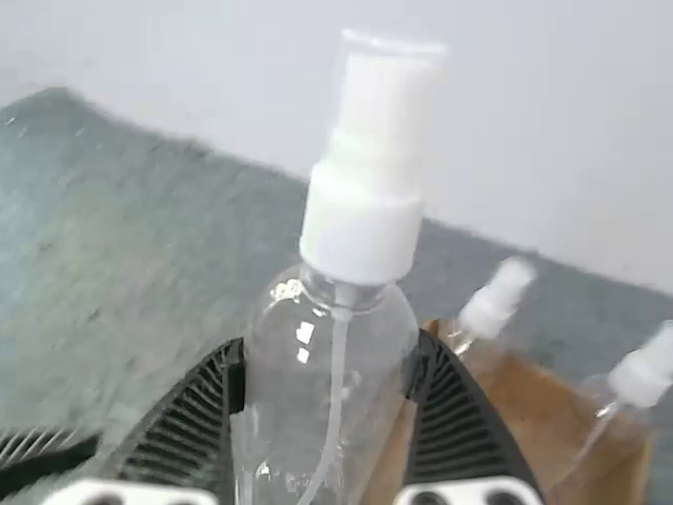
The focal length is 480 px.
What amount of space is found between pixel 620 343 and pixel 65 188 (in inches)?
23.32

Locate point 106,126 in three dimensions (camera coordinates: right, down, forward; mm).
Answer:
(-288, -156, 615)

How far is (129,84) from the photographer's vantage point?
627 mm

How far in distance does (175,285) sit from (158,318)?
1.41 inches

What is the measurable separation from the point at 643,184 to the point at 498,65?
169 millimetres

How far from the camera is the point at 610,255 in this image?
0.489 meters

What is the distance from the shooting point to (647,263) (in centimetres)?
47.8

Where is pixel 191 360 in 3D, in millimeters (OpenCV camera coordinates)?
(-111, 89, 380)

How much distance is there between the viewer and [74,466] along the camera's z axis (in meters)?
0.190

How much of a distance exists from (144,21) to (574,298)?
1.885 feet

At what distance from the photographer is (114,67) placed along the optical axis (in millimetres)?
622

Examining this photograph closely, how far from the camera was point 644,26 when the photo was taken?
373 mm

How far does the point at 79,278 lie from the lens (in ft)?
1.434

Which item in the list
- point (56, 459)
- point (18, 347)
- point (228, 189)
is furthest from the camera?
point (228, 189)

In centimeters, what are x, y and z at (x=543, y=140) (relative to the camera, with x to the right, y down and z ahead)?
(19.8, -10.1, 45.0)

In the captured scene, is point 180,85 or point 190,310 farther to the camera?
point 180,85

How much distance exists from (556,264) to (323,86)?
31.8 cm

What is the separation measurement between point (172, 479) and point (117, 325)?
360 mm

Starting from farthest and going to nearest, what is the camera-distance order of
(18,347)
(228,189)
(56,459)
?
(228,189)
(18,347)
(56,459)

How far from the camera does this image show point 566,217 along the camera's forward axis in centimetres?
48.4

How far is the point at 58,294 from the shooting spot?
0.424 m

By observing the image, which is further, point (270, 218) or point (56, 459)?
point (270, 218)

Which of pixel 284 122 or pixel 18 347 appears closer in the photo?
pixel 18 347
